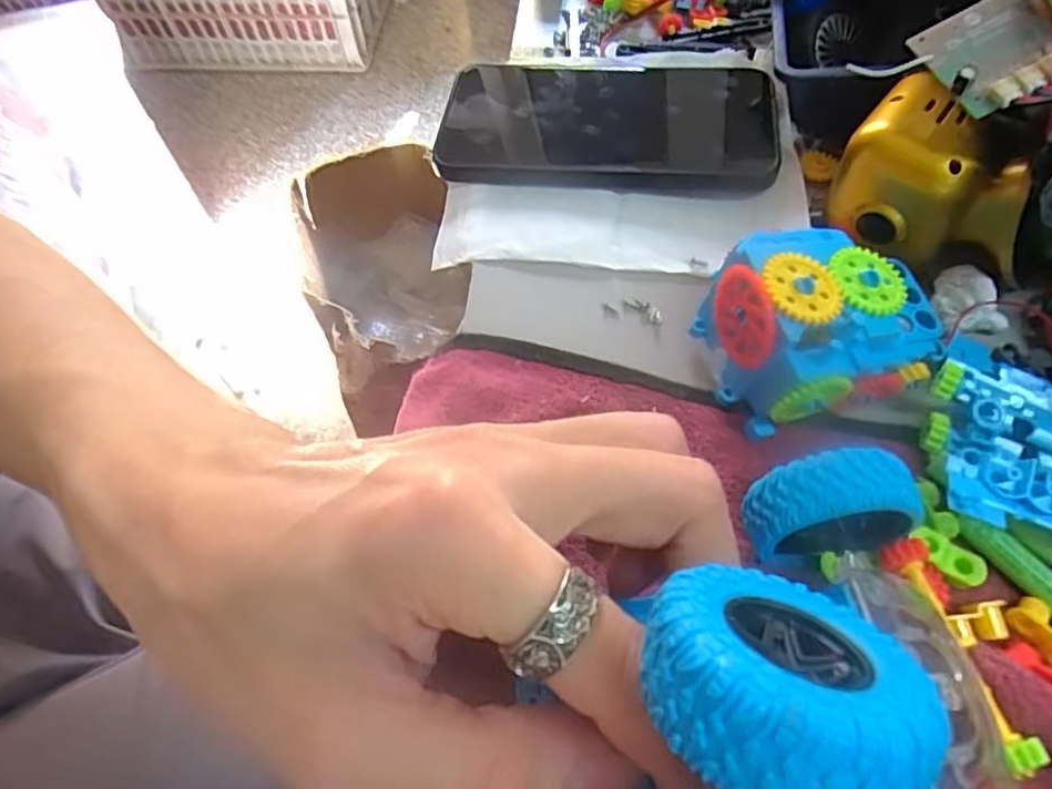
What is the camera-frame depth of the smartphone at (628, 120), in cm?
32.0
